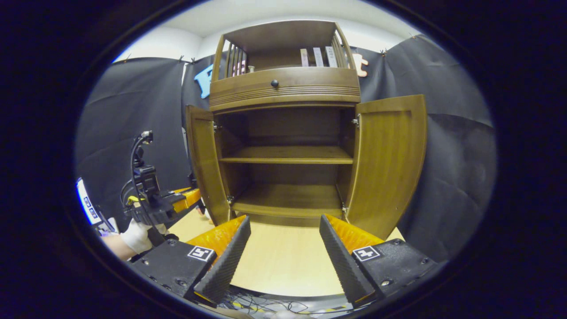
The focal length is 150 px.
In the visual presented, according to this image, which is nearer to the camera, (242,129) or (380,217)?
(380,217)

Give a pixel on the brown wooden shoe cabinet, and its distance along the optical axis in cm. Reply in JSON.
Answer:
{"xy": [283, 91], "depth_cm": 42.5}

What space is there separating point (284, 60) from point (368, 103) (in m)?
0.745

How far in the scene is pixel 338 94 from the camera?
39.6 centimetres

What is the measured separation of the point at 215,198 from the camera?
1.603 feet

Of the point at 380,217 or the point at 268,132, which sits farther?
the point at 268,132

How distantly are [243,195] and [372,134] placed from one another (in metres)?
0.732

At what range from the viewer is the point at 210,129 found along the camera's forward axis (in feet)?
1.510

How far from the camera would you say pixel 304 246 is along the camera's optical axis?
0.500 meters

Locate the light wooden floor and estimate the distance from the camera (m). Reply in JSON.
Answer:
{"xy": [283, 261], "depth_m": 0.416}

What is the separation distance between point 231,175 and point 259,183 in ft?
0.996

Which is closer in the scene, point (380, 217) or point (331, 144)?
point (380, 217)

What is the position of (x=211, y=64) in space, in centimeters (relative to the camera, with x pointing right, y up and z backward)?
(-59.6, 92.0, -77.4)

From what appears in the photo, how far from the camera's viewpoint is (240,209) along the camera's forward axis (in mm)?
641

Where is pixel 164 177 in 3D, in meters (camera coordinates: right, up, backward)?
(-0.917, -0.124, -0.784)

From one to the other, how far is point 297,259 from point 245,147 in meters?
0.693

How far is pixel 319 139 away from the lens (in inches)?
32.34

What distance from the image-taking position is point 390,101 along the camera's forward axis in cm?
21.2

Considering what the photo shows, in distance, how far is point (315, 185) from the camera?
893 millimetres
